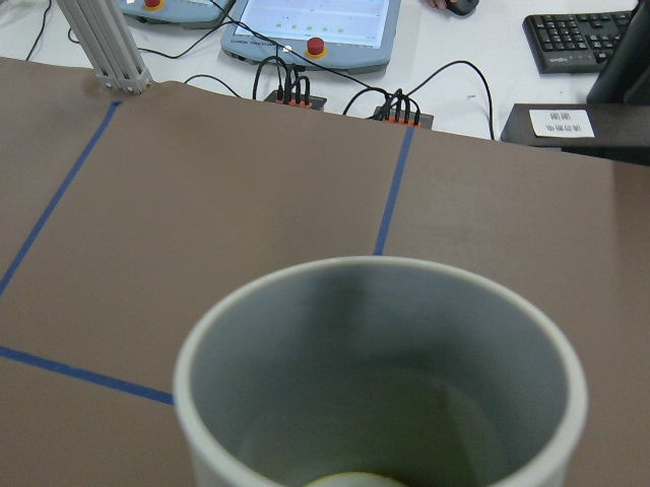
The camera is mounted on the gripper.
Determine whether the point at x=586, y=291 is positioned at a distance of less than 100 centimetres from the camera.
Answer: yes
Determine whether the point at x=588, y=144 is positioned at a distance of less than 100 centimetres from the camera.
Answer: yes
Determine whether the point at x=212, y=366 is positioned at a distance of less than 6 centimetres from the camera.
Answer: no
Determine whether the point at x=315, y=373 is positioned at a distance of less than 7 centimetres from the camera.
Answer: no
